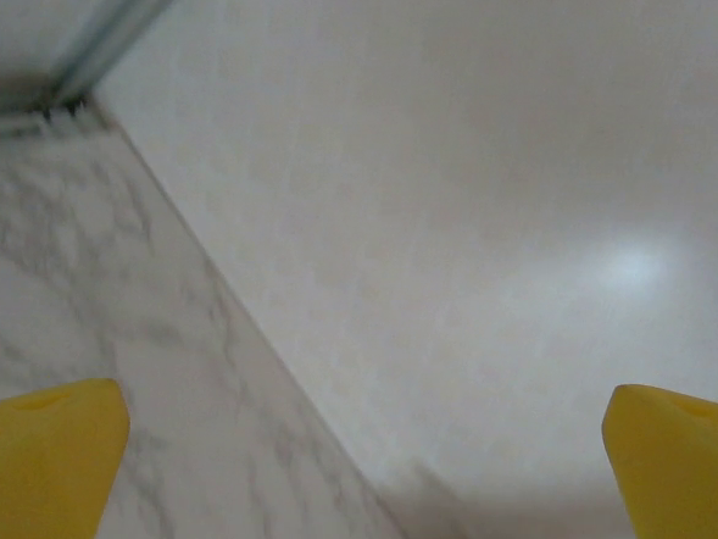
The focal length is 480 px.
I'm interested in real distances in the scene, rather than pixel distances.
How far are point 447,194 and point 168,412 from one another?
1.052ft

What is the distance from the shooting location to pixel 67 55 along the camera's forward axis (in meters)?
0.470

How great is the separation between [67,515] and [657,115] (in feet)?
1.319

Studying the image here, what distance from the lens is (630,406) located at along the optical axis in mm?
86

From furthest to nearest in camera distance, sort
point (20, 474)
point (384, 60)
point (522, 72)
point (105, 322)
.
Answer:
1. point (105, 322)
2. point (384, 60)
3. point (522, 72)
4. point (20, 474)

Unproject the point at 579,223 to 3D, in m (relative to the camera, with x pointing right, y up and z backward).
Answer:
(0.182, 0.038, -0.391)

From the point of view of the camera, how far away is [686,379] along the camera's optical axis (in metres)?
0.412

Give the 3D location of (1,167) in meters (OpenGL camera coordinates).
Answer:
(-0.305, 0.087, -0.402)

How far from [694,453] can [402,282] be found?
1.323 feet

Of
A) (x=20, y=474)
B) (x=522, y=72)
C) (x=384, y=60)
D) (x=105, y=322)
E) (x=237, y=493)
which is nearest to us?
(x=20, y=474)

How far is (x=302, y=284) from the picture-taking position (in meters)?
0.519

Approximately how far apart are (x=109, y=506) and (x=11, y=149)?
12.36 inches

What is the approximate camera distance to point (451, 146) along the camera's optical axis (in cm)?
40.3

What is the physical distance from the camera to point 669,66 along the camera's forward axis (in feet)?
1.069

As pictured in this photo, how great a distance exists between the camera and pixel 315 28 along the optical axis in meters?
0.404

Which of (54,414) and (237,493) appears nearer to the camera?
(54,414)

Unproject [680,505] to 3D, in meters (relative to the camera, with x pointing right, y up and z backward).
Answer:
(0.050, -0.037, -0.074)

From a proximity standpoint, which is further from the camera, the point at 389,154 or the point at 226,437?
the point at 226,437

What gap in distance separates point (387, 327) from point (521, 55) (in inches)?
11.13

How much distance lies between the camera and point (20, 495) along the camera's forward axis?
0.226 ft

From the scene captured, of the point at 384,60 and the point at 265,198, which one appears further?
the point at 265,198

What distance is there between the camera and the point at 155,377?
44.0cm

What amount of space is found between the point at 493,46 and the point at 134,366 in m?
0.405
